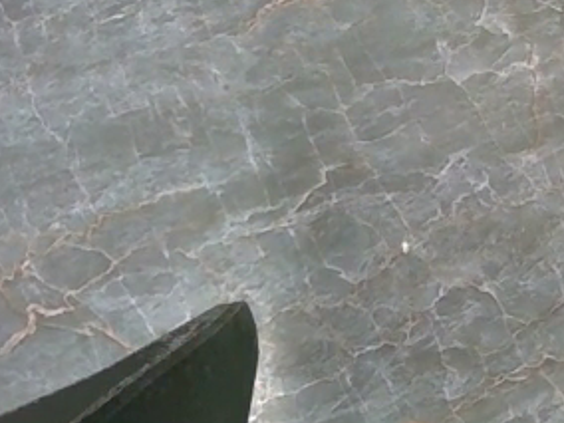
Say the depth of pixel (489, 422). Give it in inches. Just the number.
11.5
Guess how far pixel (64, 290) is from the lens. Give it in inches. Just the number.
12.4
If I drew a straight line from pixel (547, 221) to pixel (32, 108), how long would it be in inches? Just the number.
7.2
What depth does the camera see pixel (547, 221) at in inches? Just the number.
11.9
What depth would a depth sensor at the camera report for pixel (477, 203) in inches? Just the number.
12.0
